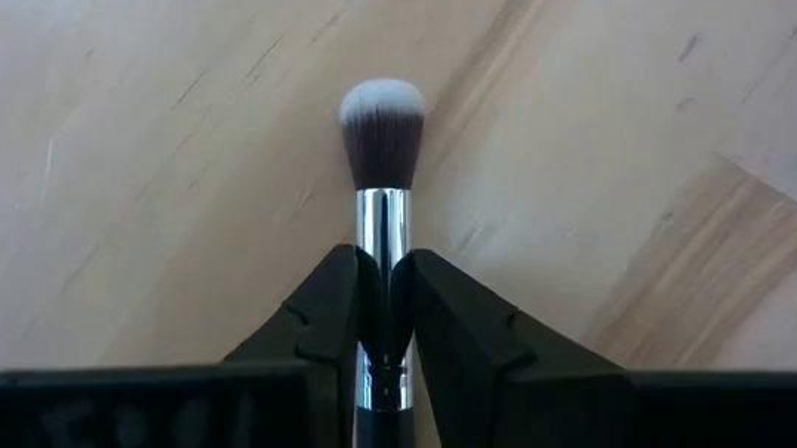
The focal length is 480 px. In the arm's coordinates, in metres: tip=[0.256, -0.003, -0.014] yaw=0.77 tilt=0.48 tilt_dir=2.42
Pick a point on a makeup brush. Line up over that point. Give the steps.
Makeup brush: pixel (384, 150)
Spot straight below the gripper: (390, 269)
Offset right in the picture: about -0.002 m
Offset up in the picture: about 0.023 m
Picture right, in the arm's axes = (cos(yaw), sin(yaw)) = (cos(0.77), sin(0.77)) = (0.718, 0.696)
Picture up, in the arm's axes = (-sin(yaw), cos(yaw)) = (-0.696, 0.718)
Move = offset right * picture right + offset up * picture up = -0.002 * (0.718, 0.696) + 0.023 * (-0.696, 0.718) = (-0.017, 0.015) m
Goal = tip + move = (0.256, -0.003) + (-0.017, 0.015) = (0.239, 0.012) m
Distance to move = sqrt((-0.017)^2 + 0.015^2) = 0.023 m
Lined up already (within 0.02 m)? 0.023 >= 0.02, so no
